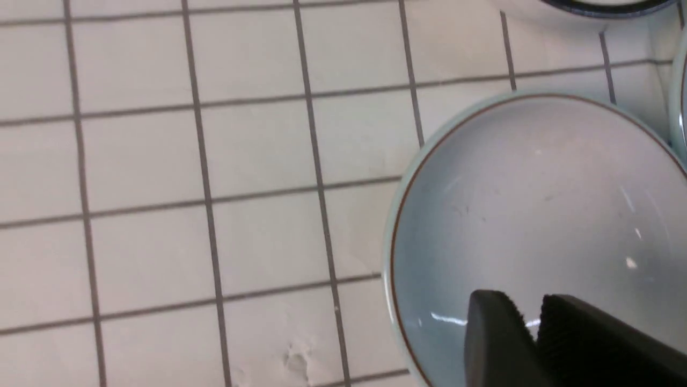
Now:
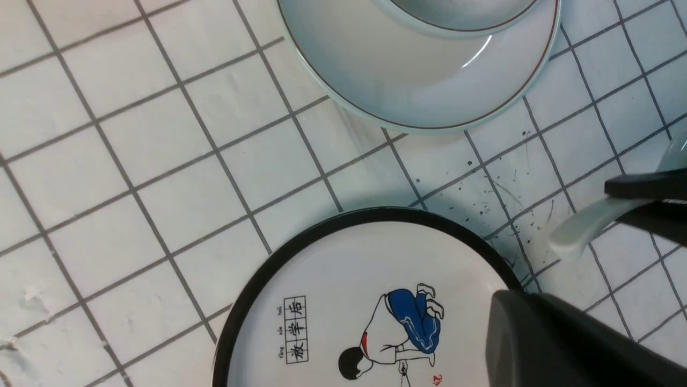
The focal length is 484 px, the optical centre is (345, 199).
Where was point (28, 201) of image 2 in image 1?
[333, 240]
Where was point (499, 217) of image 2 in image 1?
out of view
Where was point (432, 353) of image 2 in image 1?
out of view
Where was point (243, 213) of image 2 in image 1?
hidden
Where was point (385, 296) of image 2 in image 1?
out of view
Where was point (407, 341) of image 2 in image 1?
out of view
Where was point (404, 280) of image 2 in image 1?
out of view
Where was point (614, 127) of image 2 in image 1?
out of view
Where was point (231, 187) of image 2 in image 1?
hidden
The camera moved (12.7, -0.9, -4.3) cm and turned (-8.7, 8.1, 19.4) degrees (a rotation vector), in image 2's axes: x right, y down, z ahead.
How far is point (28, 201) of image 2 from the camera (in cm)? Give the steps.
Same point in image 1: (333, 240)
Lens distortion: small
Corrected for the turn = (333, 240) rotated by (8.7, -8.1, -19.4) degrees = (267, 181)
Disparity in x = 267 - 28 = 239 px
Pixels from centre = 267 - 345 = -78 px
Depth = (focal length × move right - pixels from centre × move ahead) / disparity = (484 × 12.7 - (-78) × (-4.3)) / 239 = (6146.8 - 335.4) / 239 = 5811.4 / 239 = 24.3 cm
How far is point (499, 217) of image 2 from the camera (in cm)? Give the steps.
Same point in image 1: out of view, so can't triangulate
Depth by eye ≈ 31.1 cm
